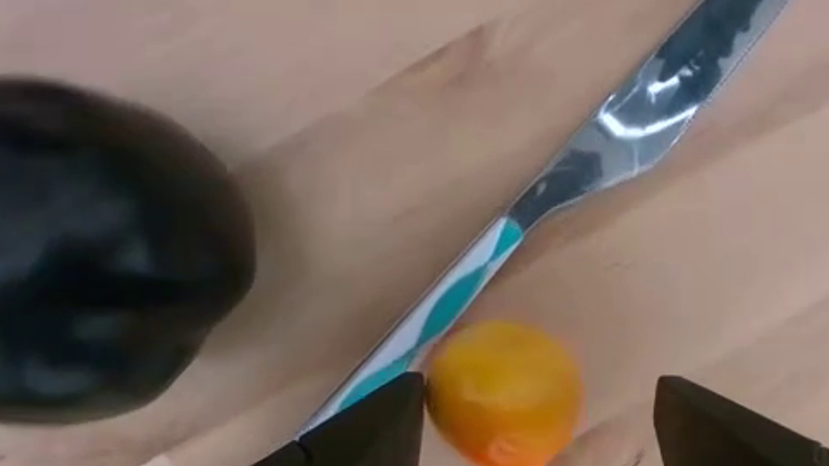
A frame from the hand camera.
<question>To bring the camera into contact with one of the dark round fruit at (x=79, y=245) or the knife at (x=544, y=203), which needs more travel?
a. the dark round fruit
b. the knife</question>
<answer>b. the knife</answer>
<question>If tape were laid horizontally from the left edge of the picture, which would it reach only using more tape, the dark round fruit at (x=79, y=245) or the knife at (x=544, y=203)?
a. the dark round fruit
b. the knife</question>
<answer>b. the knife</answer>
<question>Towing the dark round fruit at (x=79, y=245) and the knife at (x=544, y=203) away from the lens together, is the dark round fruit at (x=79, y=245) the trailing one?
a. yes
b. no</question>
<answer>a. yes</answer>
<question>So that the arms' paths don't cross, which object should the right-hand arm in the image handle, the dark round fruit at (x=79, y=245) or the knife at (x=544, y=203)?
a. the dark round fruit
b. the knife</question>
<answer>b. the knife</answer>
